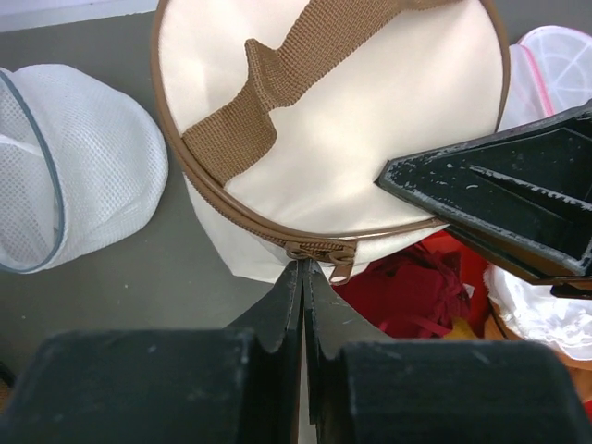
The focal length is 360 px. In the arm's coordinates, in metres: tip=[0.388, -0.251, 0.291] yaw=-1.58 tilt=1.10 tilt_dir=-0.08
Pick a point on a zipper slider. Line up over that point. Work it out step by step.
Zipper slider: pixel (341, 255)
Going straight down, the gripper lands at: (270, 292)
Gap right in the image ≈ 0.016 m
Gap up in the image ≈ 0.006 m
Image right, in the arm's axes = (cos(yaw), sin(yaw)) = (cos(-1.58), sin(-1.58)) = (-0.009, -1.000)
Image up, in the arm's axes = (-sin(yaw), cos(yaw)) = (1.000, -0.009)
Move = gap right × image right + gap up × image up = 0.016 × (-0.009, -1.000) + 0.006 × (1.000, -0.009) = (0.006, -0.016) m
Goal = tip + move = (0.388, -0.251) + (0.006, -0.016) = (0.394, -0.267) m
Distance to move = √(0.006² + (-0.016)²) = 0.017 m
Lined up before moving (within 0.02 m)? 0.017 < 0.02, so yes
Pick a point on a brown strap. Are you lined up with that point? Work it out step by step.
Brown strap: pixel (277, 84)
Going straight down, the gripper lands at: (270, 292)
Gap right in the image ≈ -0.014 m
Gap up in the image ≈ 0.063 m
Image right, in the arm's axes = (cos(yaw), sin(yaw)) = (cos(-1.58), sin(-1.58)) = (-0.009, -1.000)
Image up, in the arm's axes = (-sin(yaw), cos(yaw)) = (1.000, -0.009)
Move = gap right × image right + gap up × image up = -0.014 × (-0.009, -1.000) + 0.063 × (1.000, -0.009) = (0.063, 0.013) m
Goal = tip + move = (0.388, -0.251) + (0.063, 0.013) = (0.451, -0.238) m
Distance to move = √(0.063² + 0.013²) = 0.064 m
Lined up (within 0.02 m)? 0.064 ≥ 0.02, so no
